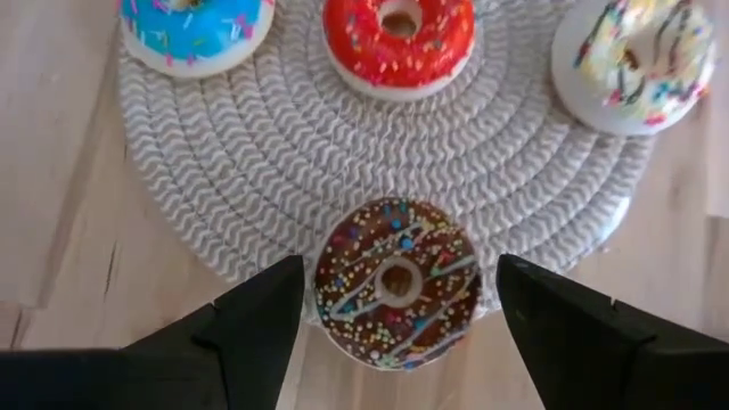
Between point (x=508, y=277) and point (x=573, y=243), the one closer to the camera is point (x=508, y=277).
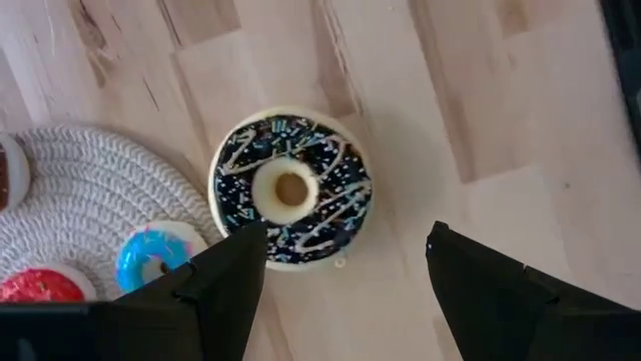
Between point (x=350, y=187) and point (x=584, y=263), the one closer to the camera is point (x=350, y=187).
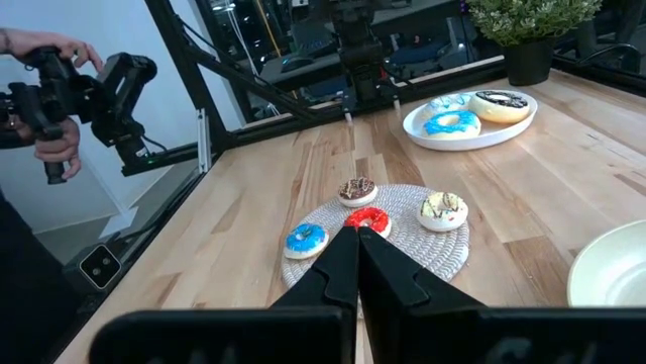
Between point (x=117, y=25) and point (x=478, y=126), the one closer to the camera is point (x=478, y=126).
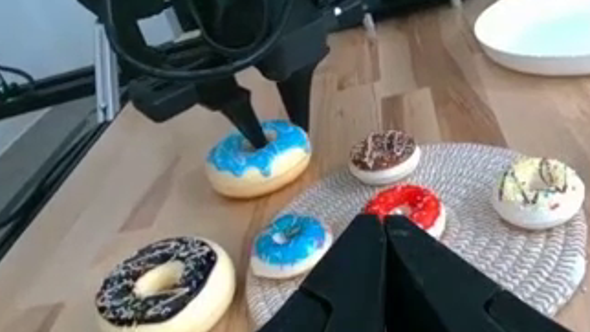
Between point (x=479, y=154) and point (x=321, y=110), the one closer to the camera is point (x=479, y=154).
